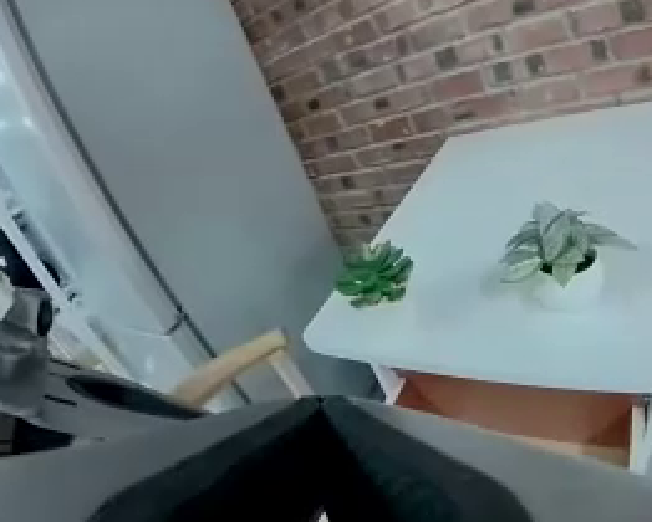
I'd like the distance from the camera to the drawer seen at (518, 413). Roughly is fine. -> 17 inches.
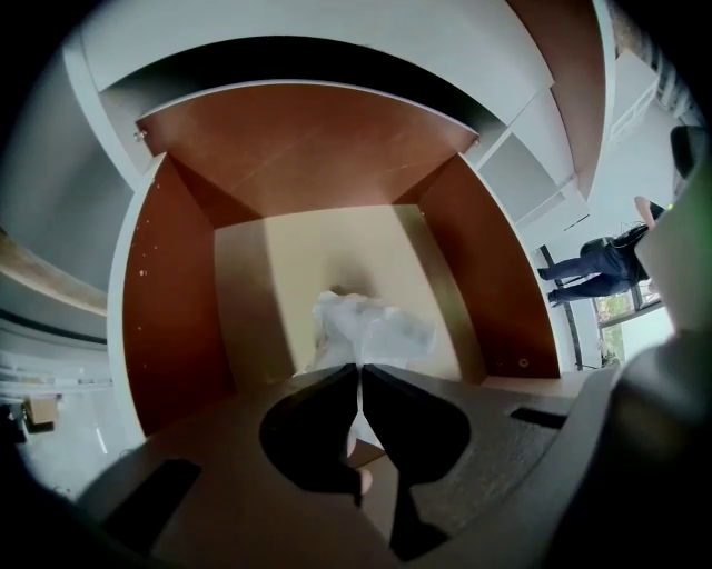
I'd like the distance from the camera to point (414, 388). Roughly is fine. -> 3 inches.
